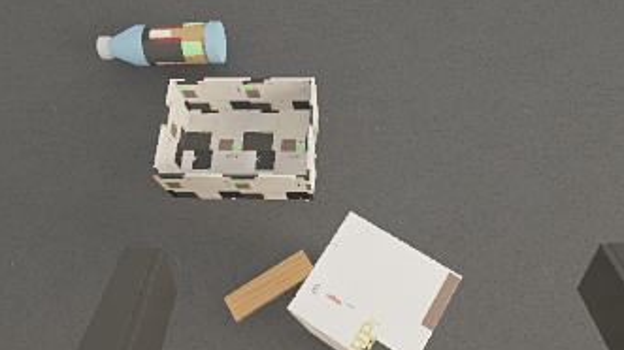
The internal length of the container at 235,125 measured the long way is 17 cm.
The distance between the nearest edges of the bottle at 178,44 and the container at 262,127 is 6 cm.
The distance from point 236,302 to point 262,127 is 22 cm.
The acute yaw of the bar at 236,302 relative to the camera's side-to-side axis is 31 degrees.
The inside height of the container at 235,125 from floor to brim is 7 cm.
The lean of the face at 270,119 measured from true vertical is 87 degrees.
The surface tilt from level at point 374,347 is 0 degrees.
